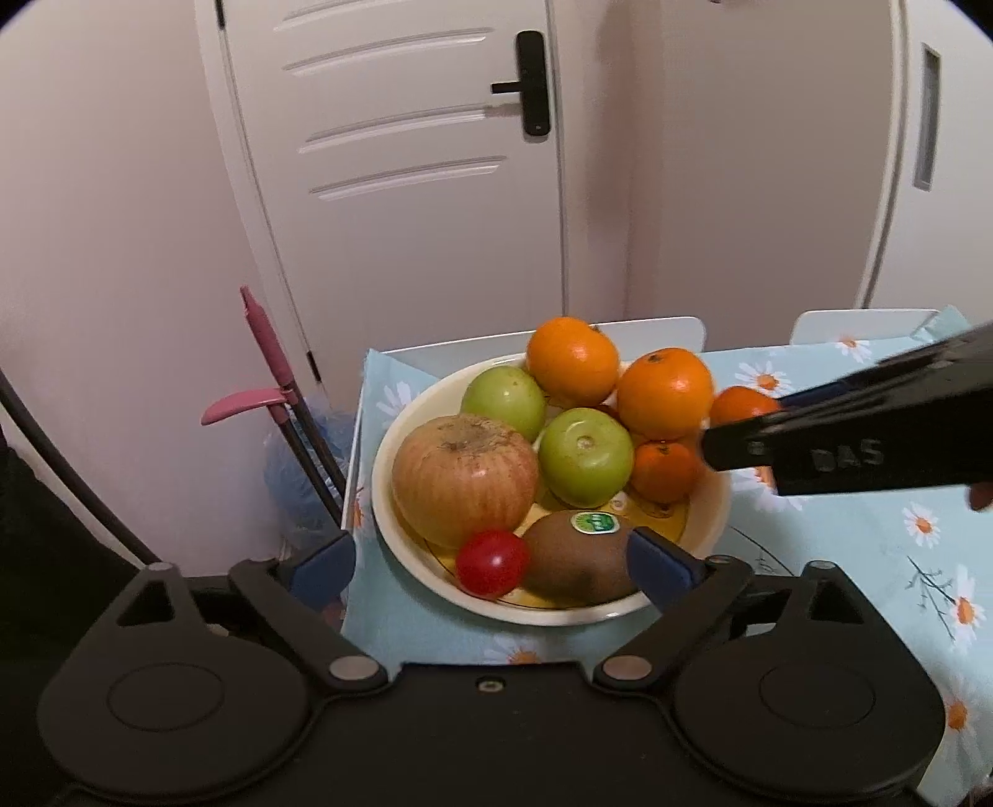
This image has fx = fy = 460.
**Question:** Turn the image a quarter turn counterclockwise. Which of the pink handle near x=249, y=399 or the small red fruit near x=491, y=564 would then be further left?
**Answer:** the pink handle

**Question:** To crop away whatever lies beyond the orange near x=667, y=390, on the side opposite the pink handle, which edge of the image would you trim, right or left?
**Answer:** right

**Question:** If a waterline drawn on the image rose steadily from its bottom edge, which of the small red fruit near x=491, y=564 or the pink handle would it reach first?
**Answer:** the small red fruit

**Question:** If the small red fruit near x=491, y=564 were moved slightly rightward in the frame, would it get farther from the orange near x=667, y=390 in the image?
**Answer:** no

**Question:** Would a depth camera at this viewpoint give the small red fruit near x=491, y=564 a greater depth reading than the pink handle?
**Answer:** no

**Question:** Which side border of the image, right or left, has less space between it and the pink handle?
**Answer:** left

